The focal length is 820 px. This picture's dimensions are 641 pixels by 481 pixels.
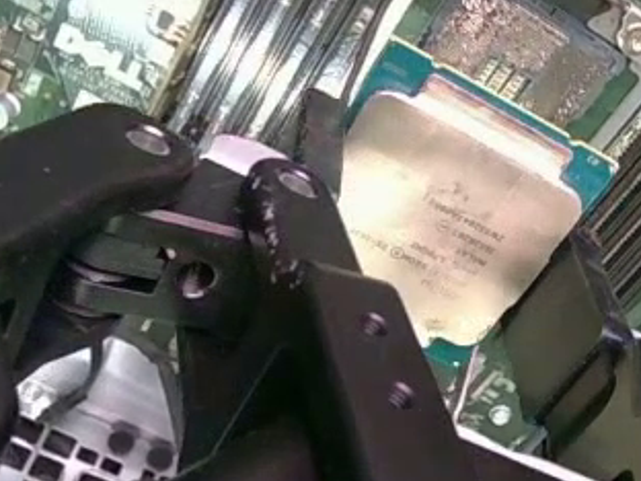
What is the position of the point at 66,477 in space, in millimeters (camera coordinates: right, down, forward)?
(-96, 90, 317)

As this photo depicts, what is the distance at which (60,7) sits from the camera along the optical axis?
0.23 m

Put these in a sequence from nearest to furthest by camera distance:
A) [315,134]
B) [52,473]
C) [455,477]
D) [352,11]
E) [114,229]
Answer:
[455,477], [114,229], [315,134], [352,11], [52,473]

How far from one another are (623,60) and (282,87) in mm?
96

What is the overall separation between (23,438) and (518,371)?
0.24 m

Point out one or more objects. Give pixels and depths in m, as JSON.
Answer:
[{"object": "cpu", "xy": [461, 218], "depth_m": 0.140}]

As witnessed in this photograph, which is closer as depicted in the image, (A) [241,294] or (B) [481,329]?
(A) [241,294]

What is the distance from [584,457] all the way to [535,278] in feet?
0.14

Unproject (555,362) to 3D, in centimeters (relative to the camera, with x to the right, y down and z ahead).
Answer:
(3.9, 2.0, 13.0)

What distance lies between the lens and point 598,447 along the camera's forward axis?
4.18 inches

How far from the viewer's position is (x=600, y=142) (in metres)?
0.23

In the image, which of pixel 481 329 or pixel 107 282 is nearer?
pixel 107 282

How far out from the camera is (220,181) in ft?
0.38

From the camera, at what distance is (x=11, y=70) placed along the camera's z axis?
0.24 meters

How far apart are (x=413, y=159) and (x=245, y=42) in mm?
110

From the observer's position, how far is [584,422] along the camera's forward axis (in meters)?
0.12

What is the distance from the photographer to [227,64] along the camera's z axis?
0.766ft

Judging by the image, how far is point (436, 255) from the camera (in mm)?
144
